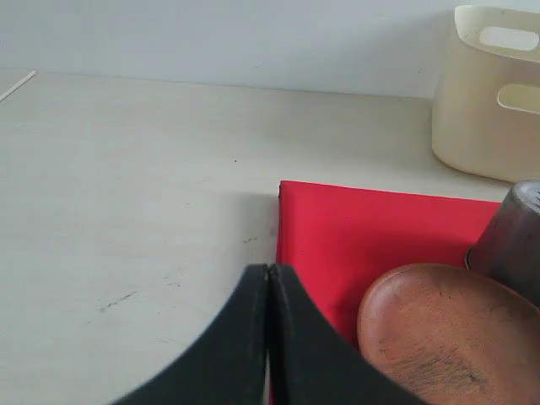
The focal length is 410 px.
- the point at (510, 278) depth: 31.9 cm
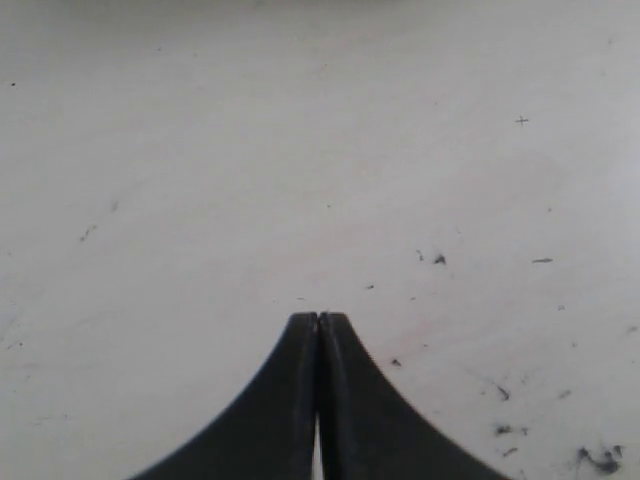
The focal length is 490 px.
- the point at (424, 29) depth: 39.9 cm
